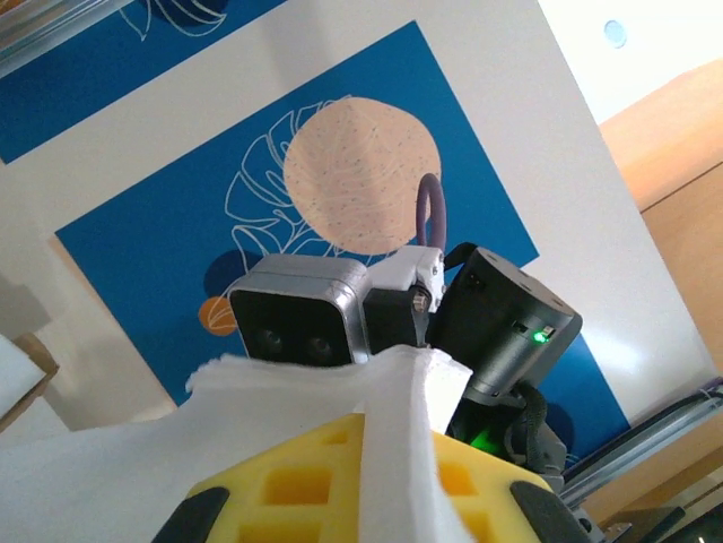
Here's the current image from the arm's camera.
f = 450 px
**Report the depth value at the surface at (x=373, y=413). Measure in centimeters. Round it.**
8

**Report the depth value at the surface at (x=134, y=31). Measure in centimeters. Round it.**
62

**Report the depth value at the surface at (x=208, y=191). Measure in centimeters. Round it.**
66

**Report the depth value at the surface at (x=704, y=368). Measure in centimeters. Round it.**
76

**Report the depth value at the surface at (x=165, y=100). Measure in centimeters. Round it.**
64

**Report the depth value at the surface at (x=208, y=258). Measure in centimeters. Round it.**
67

